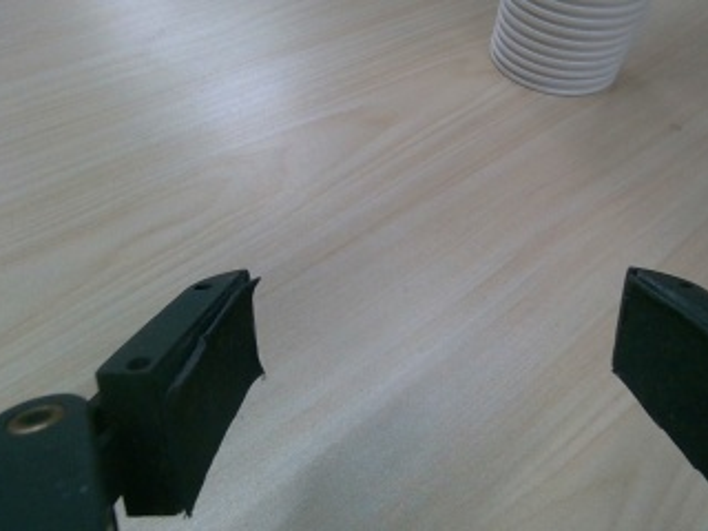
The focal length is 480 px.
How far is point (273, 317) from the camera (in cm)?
17.1
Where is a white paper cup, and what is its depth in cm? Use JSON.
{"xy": [560, 40], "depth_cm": 23.4}
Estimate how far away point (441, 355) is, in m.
0.165
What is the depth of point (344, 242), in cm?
19.2
